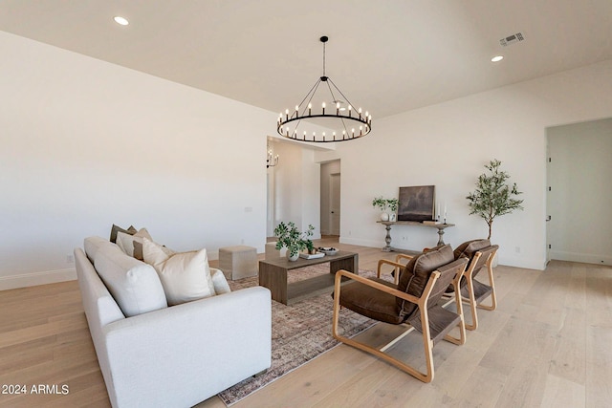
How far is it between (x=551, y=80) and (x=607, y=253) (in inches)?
136

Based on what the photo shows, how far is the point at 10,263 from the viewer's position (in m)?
3.67

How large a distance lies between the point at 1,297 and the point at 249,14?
459 centimetres

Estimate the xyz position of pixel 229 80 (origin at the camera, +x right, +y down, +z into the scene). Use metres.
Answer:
(-1.39, -2.23, 4.91)

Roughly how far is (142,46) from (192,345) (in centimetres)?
416

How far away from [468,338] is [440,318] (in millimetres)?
605

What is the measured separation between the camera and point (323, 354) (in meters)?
2.18

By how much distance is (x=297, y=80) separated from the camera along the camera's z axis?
191 inches

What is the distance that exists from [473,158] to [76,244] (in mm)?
7298

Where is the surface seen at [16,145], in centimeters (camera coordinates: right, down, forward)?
(-392, -79, 367)

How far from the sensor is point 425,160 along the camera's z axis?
633 cm

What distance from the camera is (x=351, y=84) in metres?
4.95

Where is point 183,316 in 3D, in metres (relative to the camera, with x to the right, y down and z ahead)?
(-0.66, 0.60, 1.45)

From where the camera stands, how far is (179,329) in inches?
56.7

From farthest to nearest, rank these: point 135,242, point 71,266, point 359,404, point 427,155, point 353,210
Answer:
point 353,210
point 427,155
point 71,266
point 135,242
point 359,404

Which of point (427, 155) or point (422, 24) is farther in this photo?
point (427, 155)

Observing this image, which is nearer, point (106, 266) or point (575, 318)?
point (106, 266)

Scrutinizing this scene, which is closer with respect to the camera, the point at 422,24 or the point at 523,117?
the point at 422,24

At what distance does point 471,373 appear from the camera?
6.37 ft

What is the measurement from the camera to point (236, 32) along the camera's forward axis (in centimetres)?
347

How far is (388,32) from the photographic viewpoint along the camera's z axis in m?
3.42

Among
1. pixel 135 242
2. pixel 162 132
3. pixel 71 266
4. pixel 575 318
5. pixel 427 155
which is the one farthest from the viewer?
pixel 427 155

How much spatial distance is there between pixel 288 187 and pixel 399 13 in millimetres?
6404
